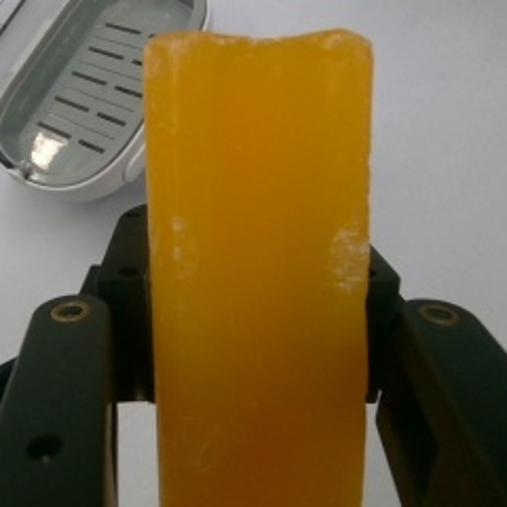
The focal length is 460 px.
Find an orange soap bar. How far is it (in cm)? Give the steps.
Pixel: (258, 102)
Edge pixels: (151, 268), (366, 268)
Span in pixels = 366 − 151 = 215 px
Actual span ≈ 3.5 cm
Depth = focal length × actual span / span in pixels = 460 × 3.5 / 215 = 7.5 cm
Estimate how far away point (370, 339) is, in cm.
8.2
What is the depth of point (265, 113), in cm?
7.0
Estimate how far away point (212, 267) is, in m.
0.072
